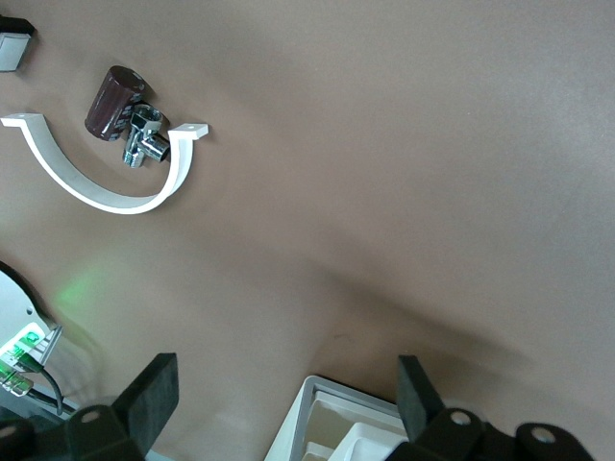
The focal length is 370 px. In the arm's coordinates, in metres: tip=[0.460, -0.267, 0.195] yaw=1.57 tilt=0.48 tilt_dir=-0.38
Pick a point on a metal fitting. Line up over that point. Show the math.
Metal fitting: at (144, 143)
Spot straight below the gripper: (339, 191)
Gap right in the image ≈ -0.174 m
Gap up in the image ≈ 0.042 m
Image right, in the arm's axes = (cos(yaw), sin(yaw)) = (cos(1.57), sin(1.57)) = (0.001, 1.000)
Image up, in the arm's axes = (-sin(yaw), cos(yaw)) = (-1.000, 0.001)
Move = gap right × image right + gap up × image up = -0.174 × (0.001, 1.000) + 0.042 × (-1.000, 0.001) = (-0.042, -0.174) m
New position = tip + move = (0.460, -0.267) + (-0.042, -0.174) = (0.418, -0.441) m
Distance to move = √((-0.042)² + (-0.174)²) = 0.179 m
Already lined up (within 0.02 m)? 0.179 ≥ 0.02, so no
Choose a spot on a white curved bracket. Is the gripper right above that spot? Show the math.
White curved bracket: at (33, 124)
Spot straight below the gripper: (339, 191)
Gap right in the image ≈ -0.290 m
Gap up in the image ≈ 0.055 m
Image right, in the arm's axes = (cos(yaw), sin(yaw)) = (cos(1.57), sin(1.57)) = (0.001, 1.000)
Image up, in the arm's axes = (-sin(yaw), cos(yaw)) = (-1.000, 0.001)
Move = gap right × image right + gap up × image up = -0.290 × (0.001, 1.000) + 0.055 × (-1.000, 0.001) = (-0.055, -0.290) m
New position = tip + move = (0.460, -0.267) + (-0.055, -0.290) = (0.405, -0.557) m
Distance to move = √((-0.055)² + (-0.290)²) = 0.295 m
Lined up (within 0.02 m)? 0.295 ≥ 0.02, so no
